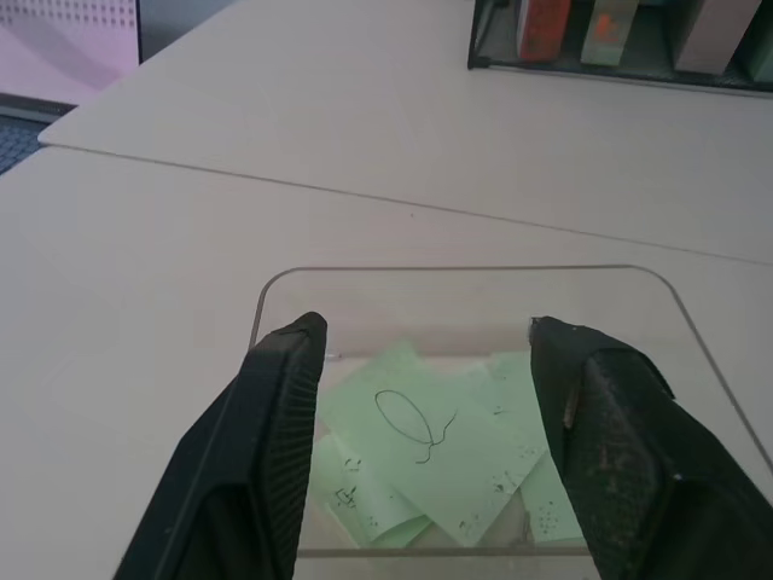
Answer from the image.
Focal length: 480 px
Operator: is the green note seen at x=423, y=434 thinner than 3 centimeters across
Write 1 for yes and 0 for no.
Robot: 0
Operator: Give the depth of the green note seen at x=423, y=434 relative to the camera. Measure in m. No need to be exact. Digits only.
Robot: 0.18
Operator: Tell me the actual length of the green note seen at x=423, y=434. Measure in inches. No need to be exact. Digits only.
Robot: 3
